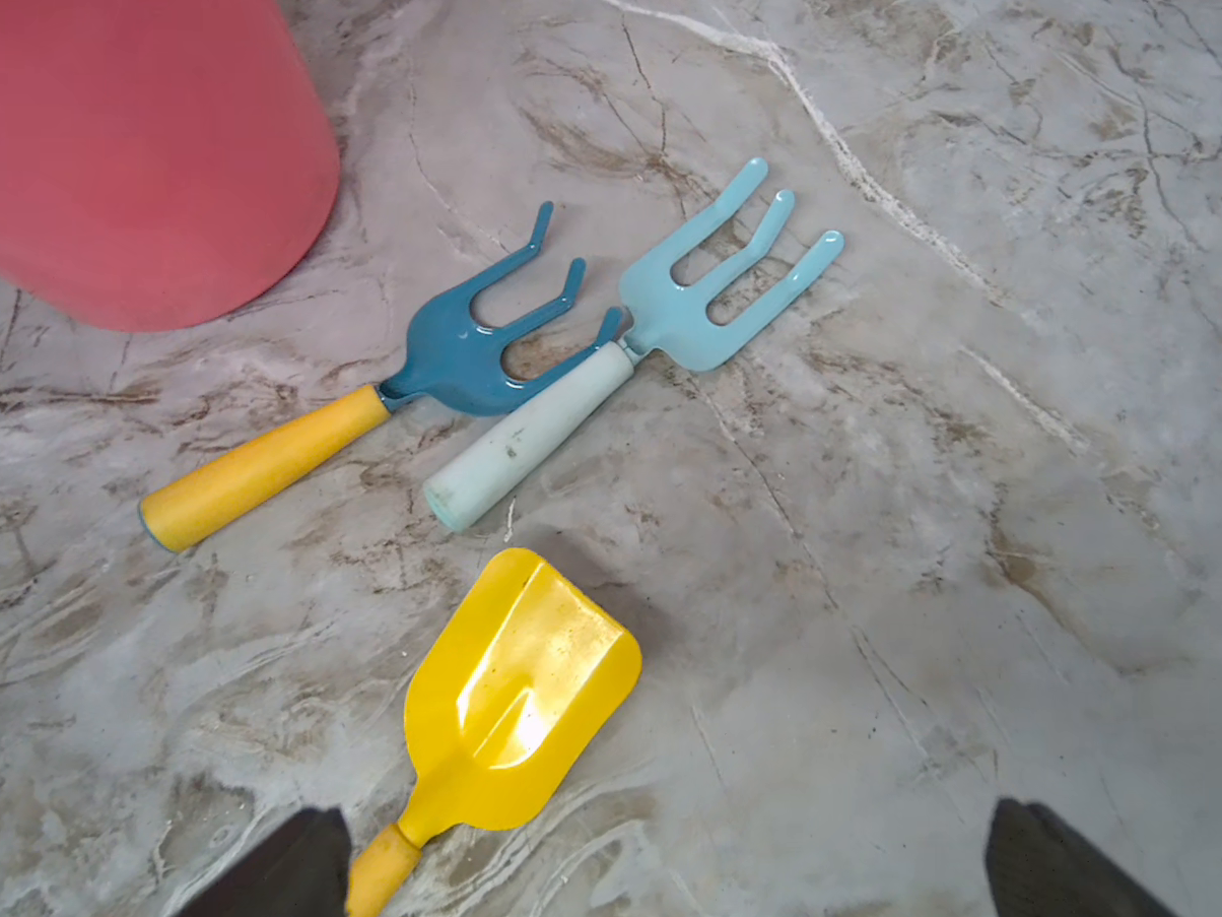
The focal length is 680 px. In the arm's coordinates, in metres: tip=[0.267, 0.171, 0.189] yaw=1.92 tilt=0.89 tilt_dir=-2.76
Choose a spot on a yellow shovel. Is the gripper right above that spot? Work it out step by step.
Yellow shovel: at (518, 690)
Where the gripper would land: (699, 802)
Error right in the image ≈ -0.069 m
Error up in the image ≈ 0.037 m
Image right, in the arm's axes = (cos(yaw), sin(yaw)) = (cos(1.92), sin(1.92)) = (-0.342, 0.940)
Image up, in the arm's axes = (-sin(yaw), cos(yaw)) = (-0.940, -0.342)
Move = error right × image right + error up × image up = -0.069 × (-0.342, 0.940) + 0.037 × (-0.940, -0.342) = (-0.011, -0.078) m
New position = tip + move = (0.267, 0.171) + (-0.011, -0.078) = (0.256, 0.093) m
Distance to move = √((-0.011)² + (-0.078)²) = 0.079 m
Lined up (within 0.02 m)? 0.079 ≥ 0.02, so no
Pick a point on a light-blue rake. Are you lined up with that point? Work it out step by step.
Light-blue rake: at (695, 311)
Where the gripper would land: (699, 802)
Error right in the image ≈ 0.000 m
Error up in the image ≈ 0.197 m
Image right, in the arm's axes = (cos(yaw), sin(yaw)) = (cos(1.92), sin(1.92)) = (-0.342, 0.940)
Image up, in the arm's axes = (-sin(yaw), cos(yaw)) = (-0.940, -0.342)
Move = error right × image right + error up × image up = 0.000 × (-0.342, 0.940) + 0.197 × (-0.940, -0.342) = (-0.185, -0.067) m
New position = tip + move = (0.267, 0.171) + (-0.185, -0.067) = (0.082, 0.104) m
Distance to move = √((-0.185)² + (-0.067)²) = 0.197 m
Lined up (within 0.02 m)? 0.197 ≥ 0.02, so no
